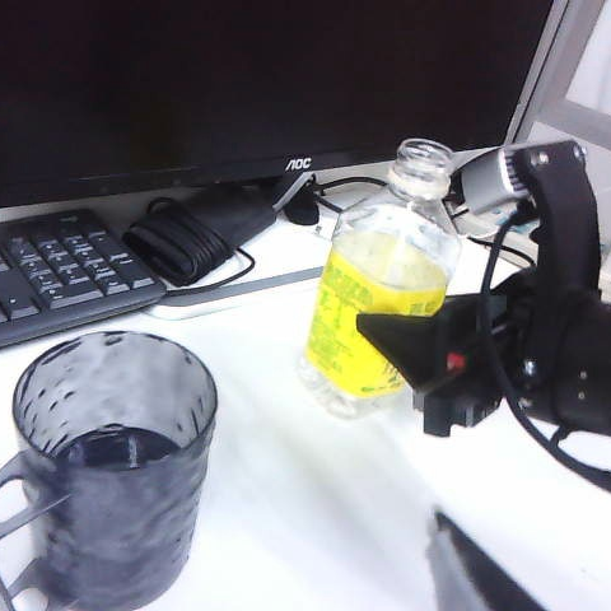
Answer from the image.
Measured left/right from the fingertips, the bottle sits 7.4 cm to the right.
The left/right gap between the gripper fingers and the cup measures 6.1 cm to the left.
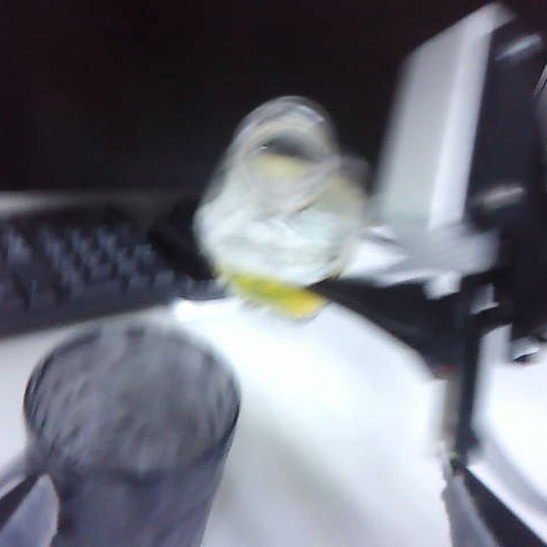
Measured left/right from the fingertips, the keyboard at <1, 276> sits 18.2 cm to the left.
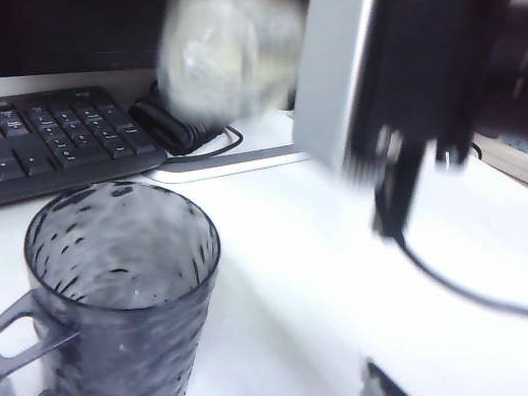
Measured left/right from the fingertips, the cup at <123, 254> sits 4.6 cm to the left.
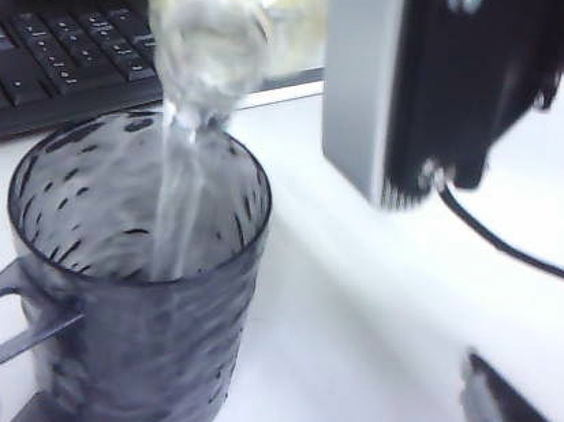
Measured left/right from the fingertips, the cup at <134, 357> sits 3.4 cm to the left.
